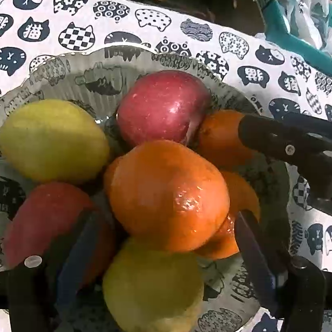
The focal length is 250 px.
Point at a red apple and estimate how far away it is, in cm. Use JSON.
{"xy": [162, 108], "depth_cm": 17.3}
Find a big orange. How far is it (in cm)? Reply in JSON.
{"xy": [166, 194], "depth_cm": 10.6}
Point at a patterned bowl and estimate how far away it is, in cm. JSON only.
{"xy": [69, 75], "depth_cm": 22.4}
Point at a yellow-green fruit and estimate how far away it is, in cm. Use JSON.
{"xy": [52, 140], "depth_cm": 15.0}
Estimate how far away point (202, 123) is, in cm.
19.5
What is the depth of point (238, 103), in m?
0.209
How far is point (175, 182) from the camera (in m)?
0.108
